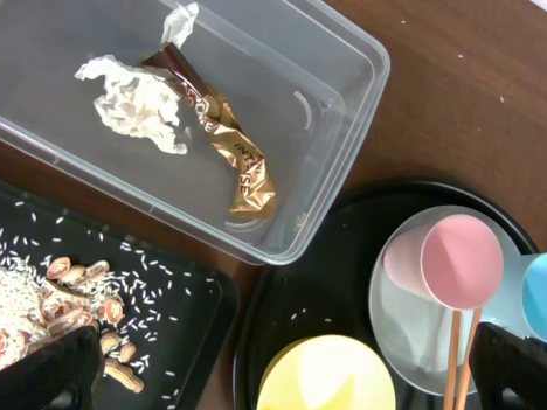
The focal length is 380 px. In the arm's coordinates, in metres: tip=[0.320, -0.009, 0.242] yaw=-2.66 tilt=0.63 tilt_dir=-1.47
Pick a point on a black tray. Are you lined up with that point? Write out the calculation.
Black tray: at (186, 348)
Going straight down, the gripper lands at: (212, 281)
Offset right in the image: about -0.020 m
Offset up in the image: about -0.057 m
Image right, in the arm's axes = (cos(yaw), sin(yaw)) = (cos(-2.66), sin(-2.66)) = (-0.886, -0.463)
Image up, in the arm's axes = (-sin(yaw), cos(yaw)) = (0.463, -0.886)
Move = offset right * image right + offset up * image up = -0.020 * (-0.886, -0.463) + (-0.057) * (0.463, -0.886) = (-0.009, 0.060) m
New position = tip + move = (0.320, -0.009) + (-0.009, 0.060) = (0.311, 0.051) m
Distance to move = sqrt((-0.009)^2 + 0.060^2) = 0.061 m
Lined up (within 0.02 m)? 0.061 >= 0.02, so no
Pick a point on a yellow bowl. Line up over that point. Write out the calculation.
Yellow bowl: at (326, 379)
Going straight down, the gripper lands at: (212, 281)
Offset right in the image: about 0.107 m
Offset up in the image: about -0.089 m
Image right, in the arm's axes = (cos(yaw), sin(yaw)) = (cos(-2.66), sin(-2.66)) = (-0.886, -0.463)
Image up, in the arm's axes = (-sin(yaw), cos(yaw)) = (0.463, -0.886)
Move = offset right * image right + offset up * image up = 0.107 * (-0.886, -0.463) + (-0.089) * (0.463, -0.886) = (-0.136, 0.029) m
New position = tip + move = (0.320, -0.009) + (-0.136, 0.029) = (0.184, 0.020) m
Distance to move = sqrt((-0.136)^2 + 0.029^2) = 0.139 m
Lined up before moving (within 0.02 m)? 0.139 >= 0.02, so no
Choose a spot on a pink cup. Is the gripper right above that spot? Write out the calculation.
Pink cup: at (443, 262)
Going straight down, the gripper lands at: (212, 281)
Offset right in the image: about 0.186 m
Offset up in the image: about 0.020 m
Image right, in the arm's axes = (cos(yaw), sin(yaw)) = (cos(-2.66), sin(-2.66)) = (-0.886, -0.463)
Image up, in the arm's axes = (-sin(yaw), cos(yaw)) = (0.463, -0.886)
Move = offset right * image right + offset up * image up = 0.186 * (-0.886, -0.463) + 0.020 * (0.463, -0.886) = (-0.156, -0.104) m
New position = tip + move = (0.320, -0.009) + (-0.156, -0.104) = (0.164, -0.113) m
Distance to move = sqrt((-0.156)^2 + (-0.104)^2) = 0.187 m
Lined up (within 0.02 m)? 0.187 >= 0.02, so no
